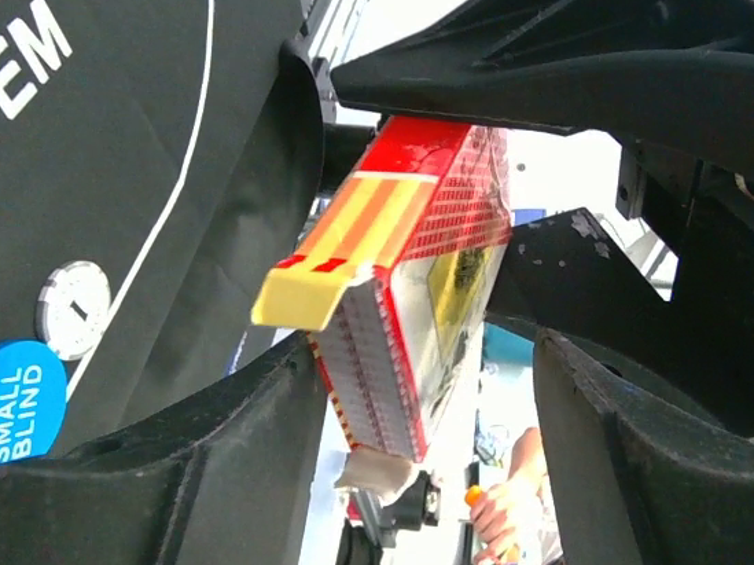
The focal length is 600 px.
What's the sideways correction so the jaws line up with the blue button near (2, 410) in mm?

Should be 145 millimetres left.

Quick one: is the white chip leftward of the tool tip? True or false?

True.

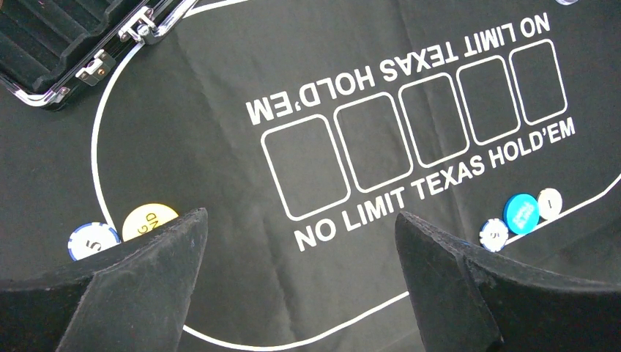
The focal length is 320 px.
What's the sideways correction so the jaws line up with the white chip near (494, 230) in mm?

Should be 230 millimetres right.

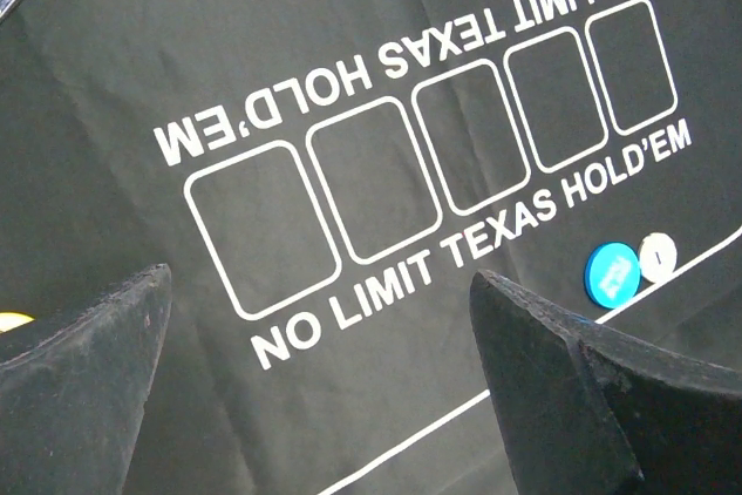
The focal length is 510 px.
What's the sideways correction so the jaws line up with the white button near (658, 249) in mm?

Should be 269 millimetres right.

